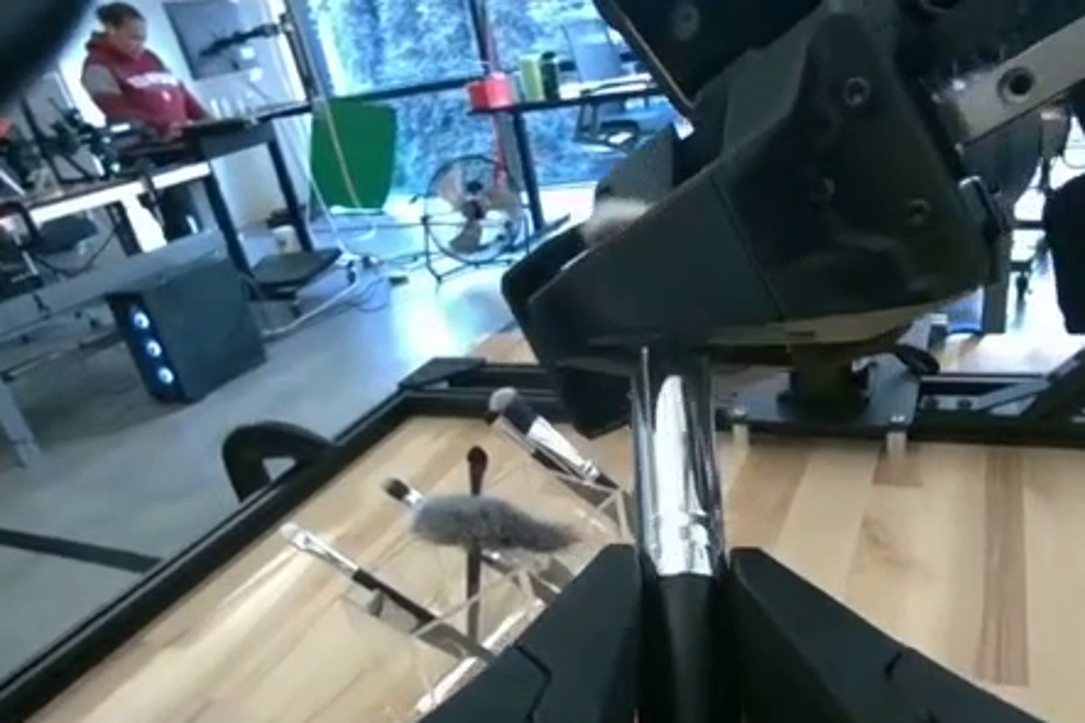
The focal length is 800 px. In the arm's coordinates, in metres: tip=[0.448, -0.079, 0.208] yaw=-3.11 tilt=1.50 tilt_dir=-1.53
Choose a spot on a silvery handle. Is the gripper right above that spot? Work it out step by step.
Silvery handle: pixel (677, 501)
Where the gripper would land: (688, 587)
Error right in the image ≈ 0.000 m
Error up in the image ≈ 0.002 m
Image right, in the arm's axes = (cos(yaw), sin(yaw)) = (cos(-3.11), sin(-3.11)) = (-1.000, -0.032)
Image up, in the arm's axes = (-sin(yaw), cos(yaw)) = (0.032, -1.000)
Move = error right × image right + error up × image up = 0.000 × (-1.000, -0.032) + 0.002 × (0.032, -1.000) = (0.000, -0.002) m
Target = tip + move = (0.448, -0.079) + (0.000, -0.002) = (0.448, -0.081) m
Distance to move = √(0.000² + (-0.002)²) = 0.002 m
Lined up (within 0.02 m)? 0.002 < 0.02, so yes
